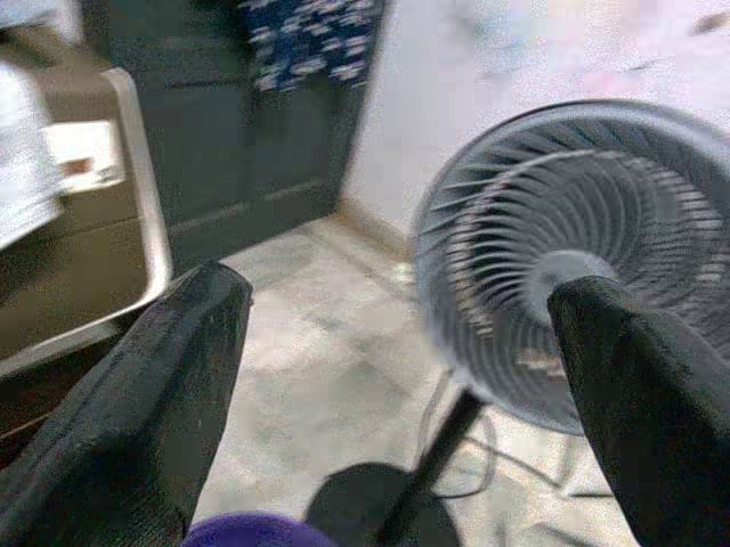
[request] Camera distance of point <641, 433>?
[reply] 0.071 m
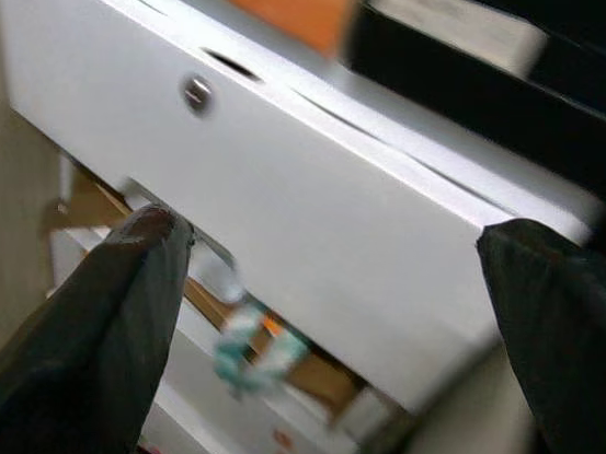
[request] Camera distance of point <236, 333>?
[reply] 0.380 m
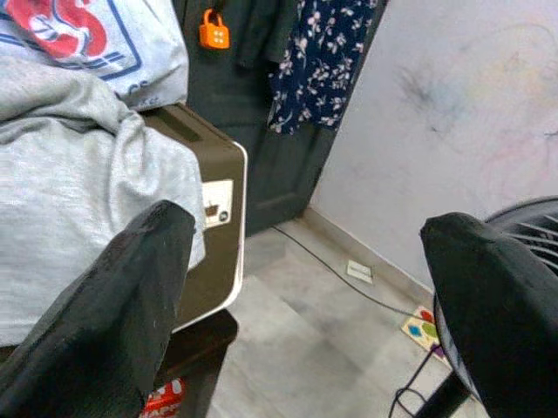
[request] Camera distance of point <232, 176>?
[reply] 0.397 m
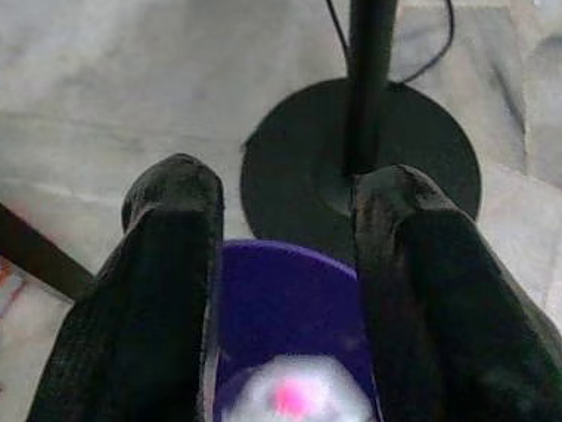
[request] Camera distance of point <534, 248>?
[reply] 0.722 m
